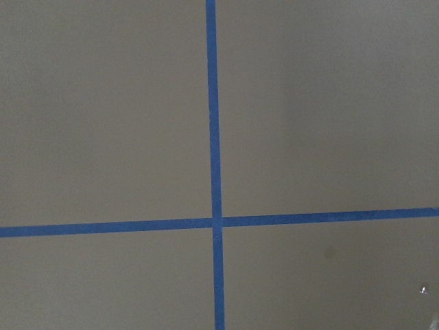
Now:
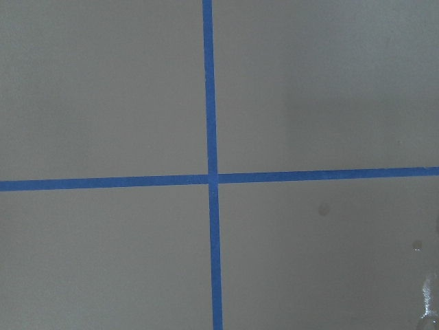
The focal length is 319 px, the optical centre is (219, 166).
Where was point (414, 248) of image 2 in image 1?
[421, 290]
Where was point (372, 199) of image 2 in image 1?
[379, 240]
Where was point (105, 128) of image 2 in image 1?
[106, 171]
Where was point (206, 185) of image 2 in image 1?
[210, 229]
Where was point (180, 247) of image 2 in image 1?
[183, 292]
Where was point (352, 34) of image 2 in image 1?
[360, 72]
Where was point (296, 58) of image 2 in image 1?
[302, 97]
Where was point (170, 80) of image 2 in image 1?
[173, 122]
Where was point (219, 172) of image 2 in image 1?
[223, 215]
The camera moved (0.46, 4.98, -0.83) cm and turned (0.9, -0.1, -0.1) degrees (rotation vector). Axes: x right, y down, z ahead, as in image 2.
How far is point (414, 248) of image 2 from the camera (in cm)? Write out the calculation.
In image 1: (421, 290)
Lens distortion: small
Corrected for the turn = (421, 290) rotated by (-0.9, 0.1, 0.1) degrees = (423, 296)
Shift in y = 296 - 248 = 48 px
Pixels from centre = 296 - 166 = 130 px
Depth = (focal length * move down - pixels from centre * move ahead) / shift = (319 * 4.98 - 130 * (-0.83)) / 48 = (1588.62 - (-107.9)) / 48 = 1696.52 / 48 = 35.3 cm
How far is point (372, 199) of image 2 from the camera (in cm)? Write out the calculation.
In image 1: (379, 240)
Lens distortion: small
Corrected for the turn = (379, 240) rotated by (-0.9, 0.1, 0.1) degrees = (380, 246)
Shift in y = 246 - 199 = 47 px
Pixels from centre = 246 - 166 = 80 px
Depth = (focal length * move down - pixels from centre * move ahead) / shift = (319 * 4.98 - 80 * (-0.83)) / 47 = (1588.62 - (-66.4)) / 47 = 1655.02 / 47 = 35.2 cm
